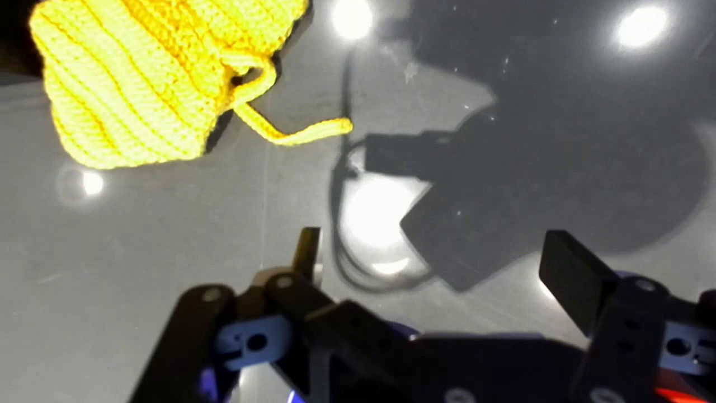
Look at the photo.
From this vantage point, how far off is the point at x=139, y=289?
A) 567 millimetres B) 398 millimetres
B)
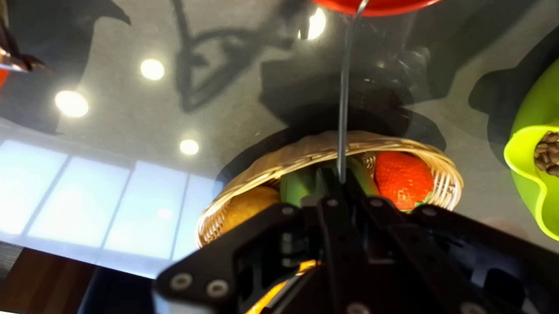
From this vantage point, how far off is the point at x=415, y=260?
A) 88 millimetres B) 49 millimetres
A)
